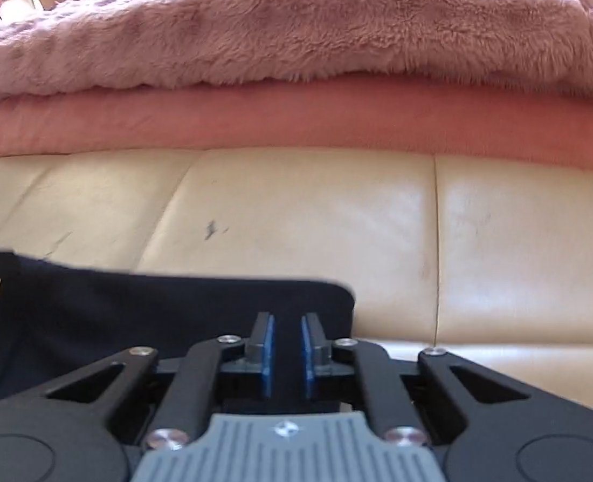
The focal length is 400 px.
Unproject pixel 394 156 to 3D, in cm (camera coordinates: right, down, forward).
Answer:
(7.2, -6.1, 28.5)

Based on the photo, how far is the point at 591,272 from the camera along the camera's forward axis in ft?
0.625

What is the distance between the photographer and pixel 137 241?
0.273m

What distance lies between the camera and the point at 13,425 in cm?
5.2

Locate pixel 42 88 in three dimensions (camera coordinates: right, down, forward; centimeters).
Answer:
(-31.9, -18.9, 40.8)

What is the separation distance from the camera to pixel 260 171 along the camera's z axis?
29.8 centimetres

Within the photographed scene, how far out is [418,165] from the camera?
273 mm

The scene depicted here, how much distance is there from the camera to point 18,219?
1.066ft

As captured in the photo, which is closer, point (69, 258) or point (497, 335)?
point (497, 335)

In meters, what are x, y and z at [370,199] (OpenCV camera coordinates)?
(0.048, -0.027, 0.259)

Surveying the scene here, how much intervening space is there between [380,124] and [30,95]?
1.510 ft

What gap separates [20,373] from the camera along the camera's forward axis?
177 millimetres

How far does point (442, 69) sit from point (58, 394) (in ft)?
1.058

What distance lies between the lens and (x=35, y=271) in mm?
222

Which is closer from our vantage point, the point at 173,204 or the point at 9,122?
the point at 173,204

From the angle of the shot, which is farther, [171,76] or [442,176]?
[171,76]

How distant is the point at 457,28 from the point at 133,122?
31.8cm

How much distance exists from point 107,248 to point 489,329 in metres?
0.257

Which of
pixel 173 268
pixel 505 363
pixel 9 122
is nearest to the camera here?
pixel 505 363

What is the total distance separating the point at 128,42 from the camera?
1.145ft

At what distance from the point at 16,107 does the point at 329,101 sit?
1.443ft

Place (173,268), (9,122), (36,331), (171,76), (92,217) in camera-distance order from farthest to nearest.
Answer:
(9,122), (171,76), (92,217), (173,268), (36,331)

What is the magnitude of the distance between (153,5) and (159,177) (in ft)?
0.592
